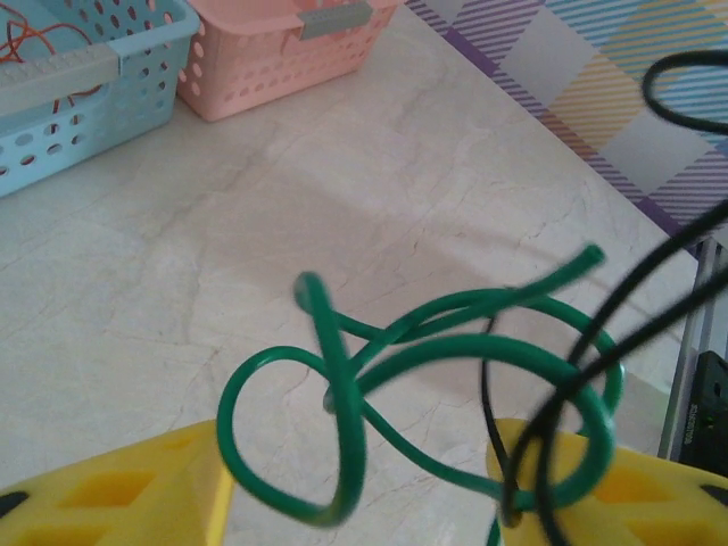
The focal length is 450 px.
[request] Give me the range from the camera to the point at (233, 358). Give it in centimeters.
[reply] 25.0 centimeters or so.
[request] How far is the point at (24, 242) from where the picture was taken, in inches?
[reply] Roughly 9.3 inches from the viewpoint.
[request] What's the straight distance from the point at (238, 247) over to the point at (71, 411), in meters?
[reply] I'd say 0.128 meters.
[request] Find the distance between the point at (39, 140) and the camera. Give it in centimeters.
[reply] 23.1 centimeters or so.
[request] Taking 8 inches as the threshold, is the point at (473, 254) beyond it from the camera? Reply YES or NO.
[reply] YES.
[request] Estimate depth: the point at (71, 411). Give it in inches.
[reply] The camera is 8.2 inches from the point at (71, 411).
